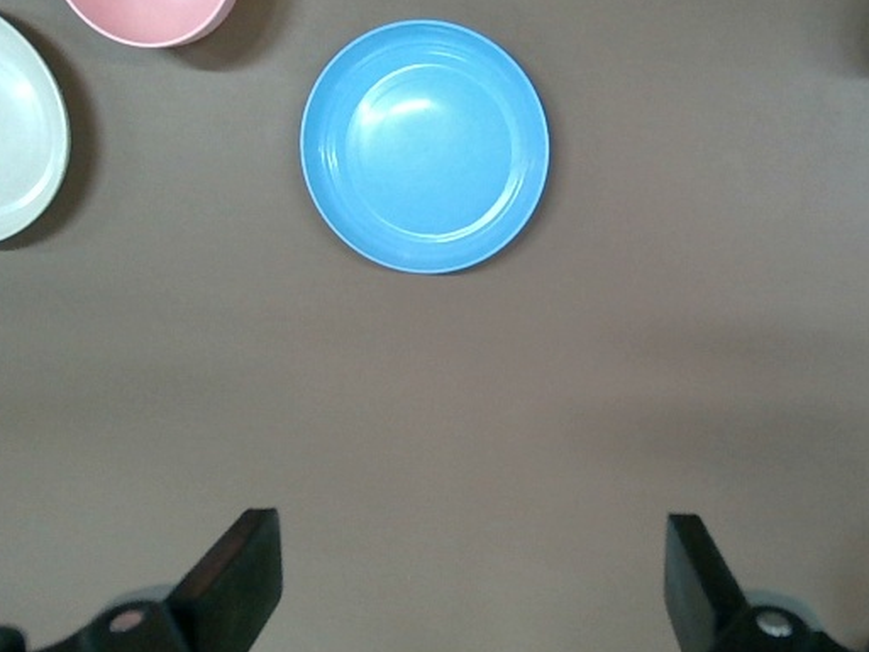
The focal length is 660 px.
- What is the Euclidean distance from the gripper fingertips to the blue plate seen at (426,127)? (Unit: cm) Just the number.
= 42.4
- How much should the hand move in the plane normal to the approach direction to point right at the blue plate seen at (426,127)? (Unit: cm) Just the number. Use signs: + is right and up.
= [-6.5, 14.8]
